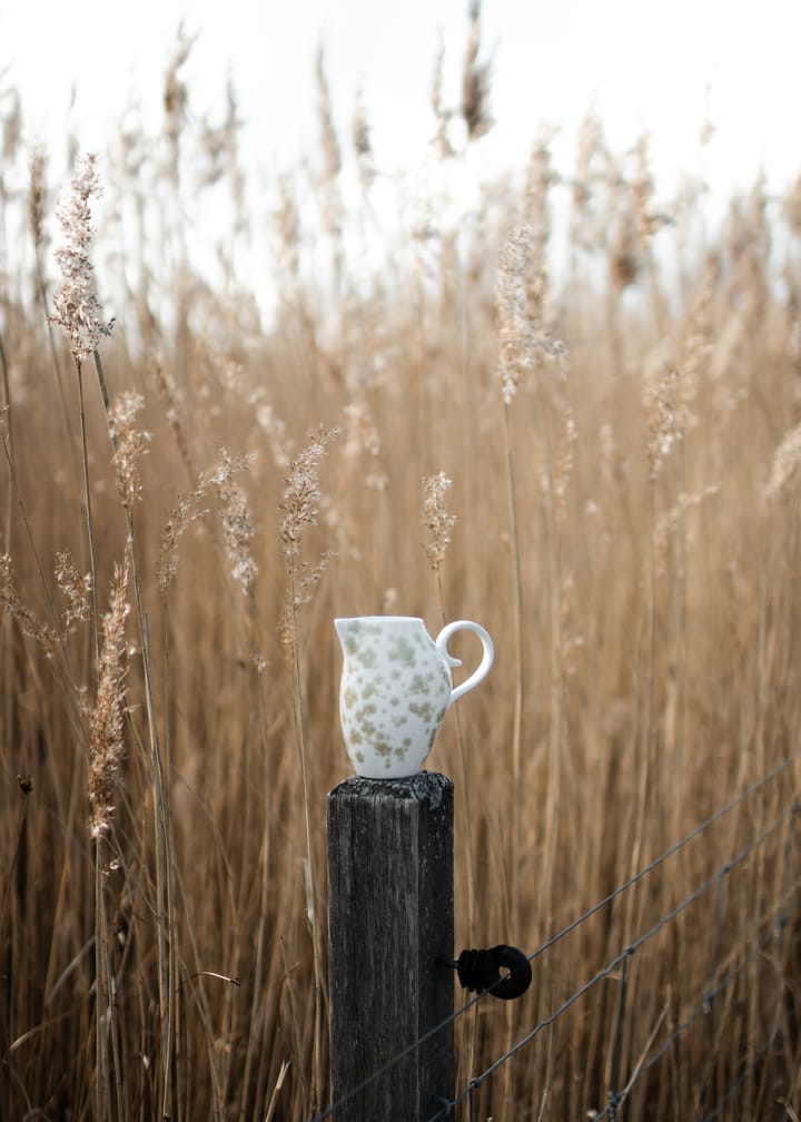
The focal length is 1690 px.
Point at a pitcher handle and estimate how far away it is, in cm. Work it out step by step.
Position in the image: (457, 661)
Edges: (463, 619), (467, 691)
Span in the image = sqrt((467 - 463)^2 + (691 - 619)^2) = 72 px
Actual span ≈ 5.3 cm
Depth = focal length * actual span / span in the image = 1690 * 5.3 / 72 = 124.4 cm
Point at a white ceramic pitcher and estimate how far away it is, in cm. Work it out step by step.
Position in the image: (398, 690)
Edges: (369, 778), (421, 619)
Span in the image = sqrt((421 - 369)^2 + (778 - 619)^2) = 167 px
Actual span ≈ 11.4 cm
Depth = focal length * actual span / span in the image = 1690 * 11.4 / 167 = 115.4 cm
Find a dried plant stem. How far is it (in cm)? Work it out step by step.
Position in the image: (160, 809)
Edges: (99, 355), (166, 1112)
Span in the image = sqrt((166 - 99)^2 + (1112 - 355)^2) = 760 px
Actual span ≈ 51.8 cm
Depth = focal length * actual span / span in the image = 1690 * 51.8 / 760 = 115.2 cm
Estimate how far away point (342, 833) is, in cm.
113.4
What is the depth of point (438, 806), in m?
1.135
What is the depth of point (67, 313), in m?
1.109
